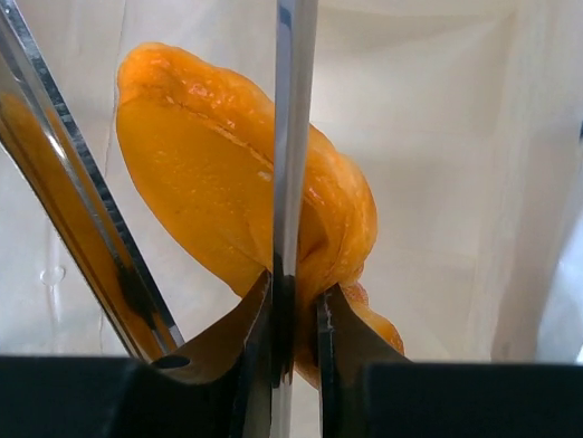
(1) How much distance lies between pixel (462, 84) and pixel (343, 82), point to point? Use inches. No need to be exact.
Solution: 4 inches
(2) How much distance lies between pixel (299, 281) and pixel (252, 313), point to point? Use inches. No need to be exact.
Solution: 1 inch
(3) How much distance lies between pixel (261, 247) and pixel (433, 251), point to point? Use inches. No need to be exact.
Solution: 11 inches
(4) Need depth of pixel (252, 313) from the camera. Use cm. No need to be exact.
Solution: 10 centimetres
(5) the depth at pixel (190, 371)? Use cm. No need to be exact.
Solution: 7 centimetres
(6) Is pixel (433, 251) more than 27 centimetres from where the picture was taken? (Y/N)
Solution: Y
